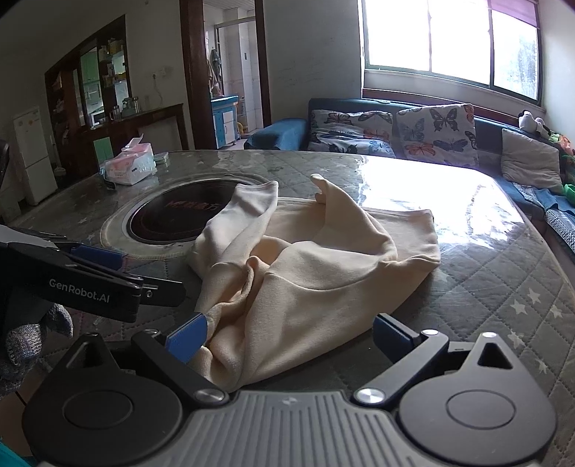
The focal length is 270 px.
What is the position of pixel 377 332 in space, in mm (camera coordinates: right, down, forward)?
(44, 48, 122)

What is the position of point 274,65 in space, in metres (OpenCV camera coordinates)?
(-0.107, -1.421, 2.003)

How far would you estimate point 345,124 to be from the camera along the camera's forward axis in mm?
1848

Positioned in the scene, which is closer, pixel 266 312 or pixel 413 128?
pixel 266 312

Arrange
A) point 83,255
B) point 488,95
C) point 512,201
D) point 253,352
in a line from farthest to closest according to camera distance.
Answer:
point 488,95, point 512,201, point 83,255, point 253,352

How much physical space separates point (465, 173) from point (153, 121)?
2.547 metres

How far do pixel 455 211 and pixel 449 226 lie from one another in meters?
0.059

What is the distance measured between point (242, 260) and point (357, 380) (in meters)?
0.133

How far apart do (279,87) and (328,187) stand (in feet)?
6.943

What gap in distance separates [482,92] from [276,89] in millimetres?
2034

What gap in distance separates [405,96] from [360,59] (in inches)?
22.43

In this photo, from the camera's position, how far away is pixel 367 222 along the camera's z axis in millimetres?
309

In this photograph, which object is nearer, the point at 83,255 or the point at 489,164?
the point at 83,255

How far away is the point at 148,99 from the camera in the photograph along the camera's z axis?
8.117ft

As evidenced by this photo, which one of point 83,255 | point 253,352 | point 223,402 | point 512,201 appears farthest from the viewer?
point 512,201

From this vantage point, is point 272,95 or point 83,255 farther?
point 272,95

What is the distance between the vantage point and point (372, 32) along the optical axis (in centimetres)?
214.3

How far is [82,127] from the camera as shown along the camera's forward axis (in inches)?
128.66

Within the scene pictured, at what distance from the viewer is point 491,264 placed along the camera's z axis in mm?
267

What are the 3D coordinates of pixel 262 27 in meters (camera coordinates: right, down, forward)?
(-0.216, -1.753, 1.836)

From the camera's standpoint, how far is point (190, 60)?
2.158m

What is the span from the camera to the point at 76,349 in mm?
62

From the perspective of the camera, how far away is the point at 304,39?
1.817 meters
